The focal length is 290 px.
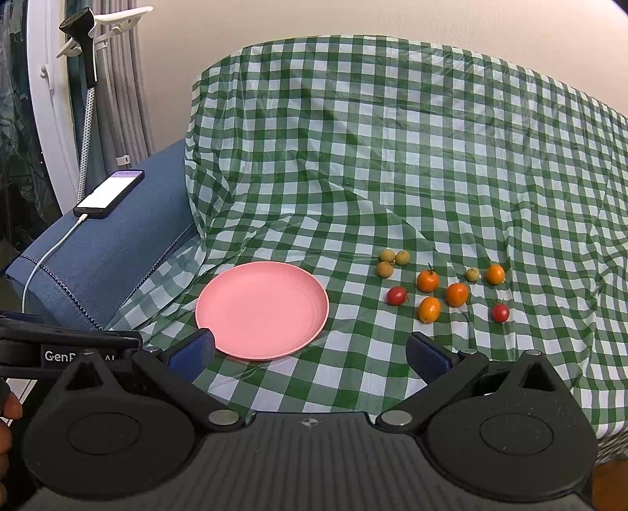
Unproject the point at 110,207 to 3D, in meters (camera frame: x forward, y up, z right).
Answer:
(0.383, 0.088, -0.324)

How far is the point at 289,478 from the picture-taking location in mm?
40

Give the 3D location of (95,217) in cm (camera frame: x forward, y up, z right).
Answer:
(36.5, 7.1, -34.0)

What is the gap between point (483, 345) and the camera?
36.8cm

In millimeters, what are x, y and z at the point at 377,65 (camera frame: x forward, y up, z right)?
(608, 497, 165)

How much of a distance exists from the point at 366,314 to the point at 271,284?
16.1 centimetres

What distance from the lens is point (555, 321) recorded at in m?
0.384

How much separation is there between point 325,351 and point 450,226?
39.8cm

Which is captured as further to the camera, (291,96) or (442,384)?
(291,96)

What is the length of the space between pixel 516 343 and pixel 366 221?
0.388m

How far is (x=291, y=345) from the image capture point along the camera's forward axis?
38.3 cm

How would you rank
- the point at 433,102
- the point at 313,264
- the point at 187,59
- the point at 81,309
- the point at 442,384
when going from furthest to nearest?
the point at 187,59 > the point at 433,102 > the point at 313,264 > the point at 81,309 > the point at 442,384

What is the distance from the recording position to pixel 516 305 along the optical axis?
42.7 cm

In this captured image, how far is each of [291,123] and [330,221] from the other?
0.274m

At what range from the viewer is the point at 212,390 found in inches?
12.98

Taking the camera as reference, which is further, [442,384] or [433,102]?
[433,102]

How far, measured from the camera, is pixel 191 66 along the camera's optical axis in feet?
2.612

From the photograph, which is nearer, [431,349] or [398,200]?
[431,349]

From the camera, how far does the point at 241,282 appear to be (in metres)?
0.476

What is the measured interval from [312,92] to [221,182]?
0.319 meters

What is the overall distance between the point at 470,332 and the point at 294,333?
0.863ft

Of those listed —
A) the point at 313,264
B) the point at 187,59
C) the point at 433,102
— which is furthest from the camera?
the point at 187,59

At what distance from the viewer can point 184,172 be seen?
552 millimetres
